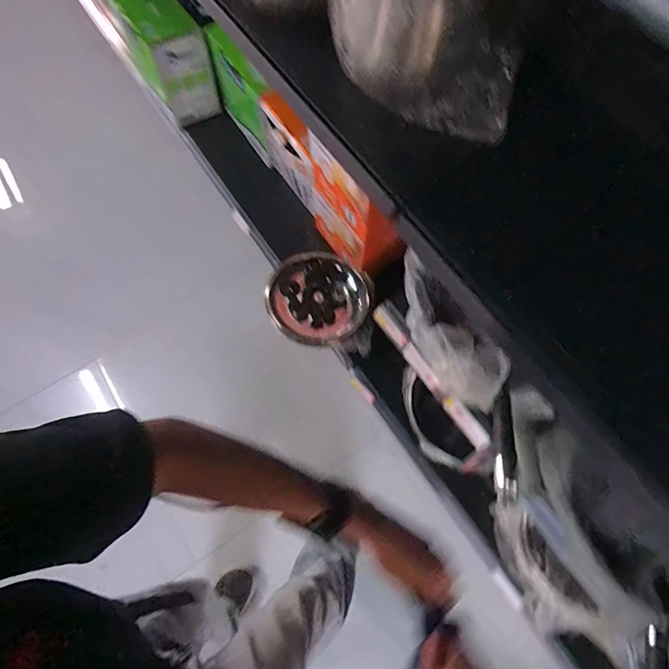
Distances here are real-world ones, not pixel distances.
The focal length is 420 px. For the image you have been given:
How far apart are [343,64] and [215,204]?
93.4 cm

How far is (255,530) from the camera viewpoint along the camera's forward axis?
4.619 feet

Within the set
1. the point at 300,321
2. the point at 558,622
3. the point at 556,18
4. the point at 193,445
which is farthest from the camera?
the point at 300,321

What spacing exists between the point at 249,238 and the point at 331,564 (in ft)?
4.05

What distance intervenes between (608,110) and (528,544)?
0.99 m

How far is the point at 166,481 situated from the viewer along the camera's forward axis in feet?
1.16

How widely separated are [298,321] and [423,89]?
31.88 inches

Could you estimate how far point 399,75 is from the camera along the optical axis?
684mm

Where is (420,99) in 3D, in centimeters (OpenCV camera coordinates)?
(13.9, -38.0, 67.7)

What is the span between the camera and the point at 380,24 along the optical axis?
63.6cm

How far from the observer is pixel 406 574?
1.704 feet

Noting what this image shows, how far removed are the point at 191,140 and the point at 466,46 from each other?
1472 mm

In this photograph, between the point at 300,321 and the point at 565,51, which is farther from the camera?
the point at 300,321

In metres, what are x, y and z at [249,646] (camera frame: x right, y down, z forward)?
(-0.127, 0.467, 0.627)

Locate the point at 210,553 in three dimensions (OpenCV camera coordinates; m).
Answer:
(-0.398, 0.698, 1.339)

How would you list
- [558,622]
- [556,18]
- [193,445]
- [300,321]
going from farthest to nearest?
[300,321] → [558,622] → [556,18] → [193,445]

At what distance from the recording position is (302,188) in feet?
5.02

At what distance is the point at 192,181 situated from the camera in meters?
1.39

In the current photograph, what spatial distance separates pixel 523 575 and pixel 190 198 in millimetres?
1499

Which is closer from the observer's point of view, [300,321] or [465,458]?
[465,458]

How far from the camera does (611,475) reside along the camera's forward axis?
74.7cm

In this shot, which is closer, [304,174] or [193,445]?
[193,445]

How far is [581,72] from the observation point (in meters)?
0.59
